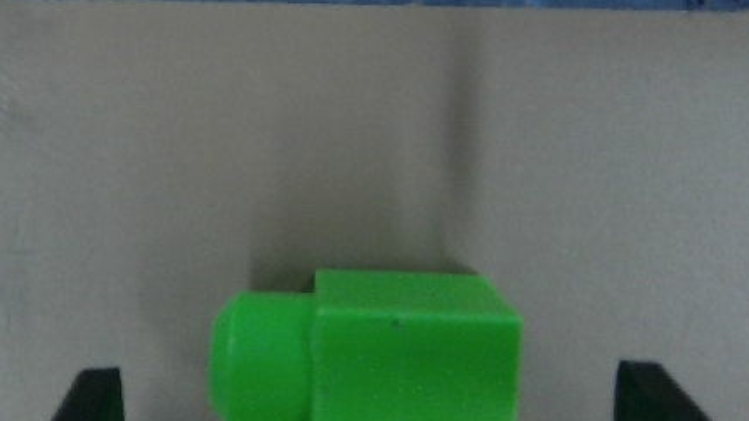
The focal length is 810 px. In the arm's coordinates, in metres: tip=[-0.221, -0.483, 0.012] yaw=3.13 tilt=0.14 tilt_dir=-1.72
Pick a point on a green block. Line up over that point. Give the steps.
Green block: pixel (399, 387)
Going straight down, the gripper lands at: (364, 383)
Error right in the picture ≈ 0.005 m
Error up in the picture ≈ 0.004 m
Picture right, in the arm's axes = (cos(yaw), sin(yaw)) = (cos(3.13), sin(3.13)) = (-1.000, 0.012)
Picture up, in the arm's axes = (-sin(yaw), cos(yaw)) = (-0.012, -1.000)
Move = error right × picture right + error up × picture up = 0.005 × (-1.000, 0.012) + 0.004 × (-0.012, -1.000) = (-0.005, -0.004) m
Target = tip + move = (-0.221, -0.483) + (-0.005, -0.004) = (-0.226, -0.487) m
Length of the move = √((-0.005)² + (-0.004)²) = 0.006 m
Lined up before moving (within 0.02 m)? 0.006 < 0.02, so yes
